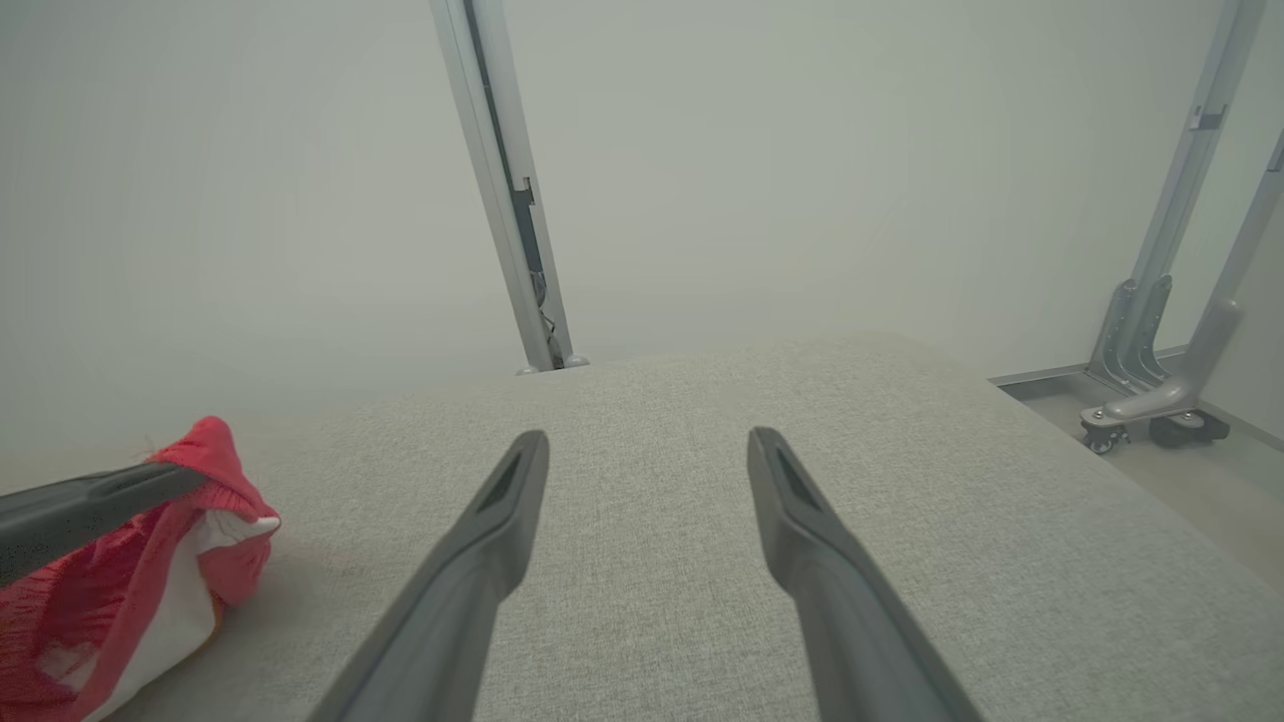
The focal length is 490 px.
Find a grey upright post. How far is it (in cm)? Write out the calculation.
Pixel: (503, 201)
Endpoints: (478, 189), (538, 175)
Span in pixels = sqrt((538 - 478)**2 + (189 - 175)**2) = 62 px
True span ~ 8.0 cm
Distance = focal length * true span / span in pixels = 490 * 8.0 / 62 = 63.2 cm
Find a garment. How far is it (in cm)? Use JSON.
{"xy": [215, 452], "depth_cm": 18.8}
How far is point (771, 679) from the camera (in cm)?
19.1
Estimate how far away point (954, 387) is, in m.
0.37
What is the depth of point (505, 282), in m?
0.70
